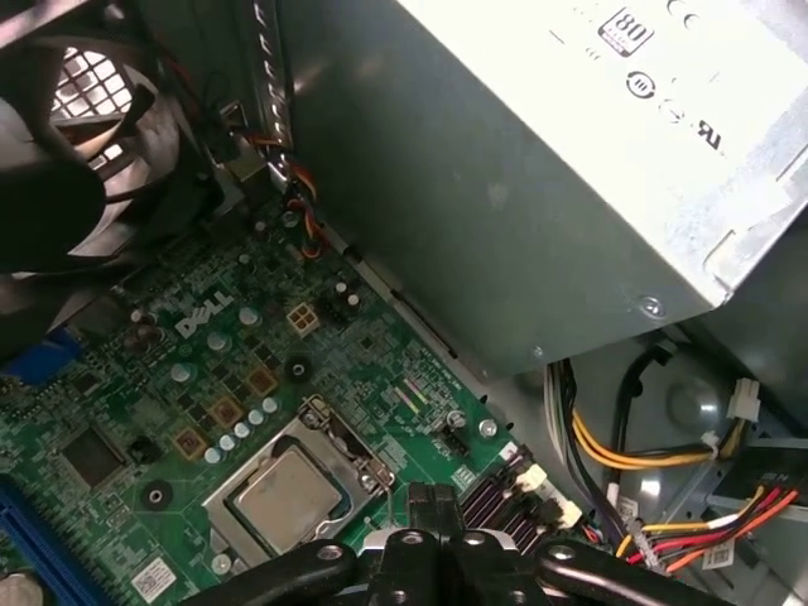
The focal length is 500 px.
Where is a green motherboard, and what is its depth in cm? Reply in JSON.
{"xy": [240, 327], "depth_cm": 22.0}
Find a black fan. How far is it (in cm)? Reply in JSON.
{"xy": [80, 224], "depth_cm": 13.3}
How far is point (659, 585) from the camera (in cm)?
8.9
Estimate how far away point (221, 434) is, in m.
0.207
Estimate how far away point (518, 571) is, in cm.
9.8
